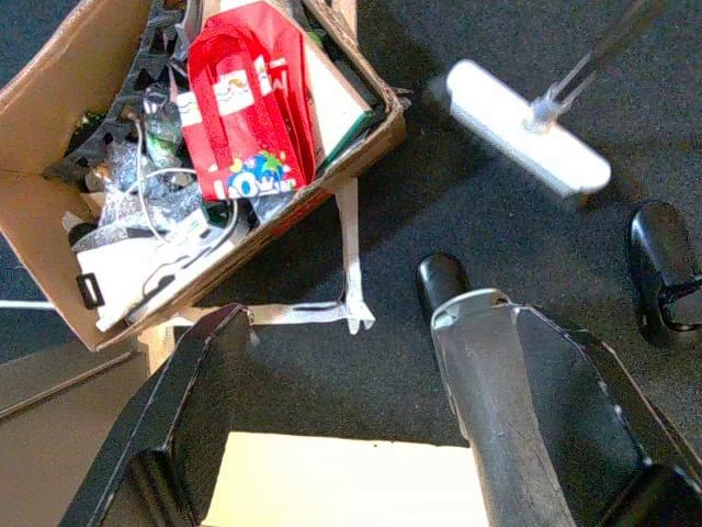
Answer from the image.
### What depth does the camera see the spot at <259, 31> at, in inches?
Around 18.7 inches

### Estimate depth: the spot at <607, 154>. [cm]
Around 58.6 centimetres

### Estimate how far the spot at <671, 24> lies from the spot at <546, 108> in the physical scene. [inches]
Around 10.3 inches

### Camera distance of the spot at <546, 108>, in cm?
Around 46.2 centimetres

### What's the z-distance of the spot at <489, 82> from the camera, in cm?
Around 49.5 centimetres

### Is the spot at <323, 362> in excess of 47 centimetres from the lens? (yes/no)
Yes

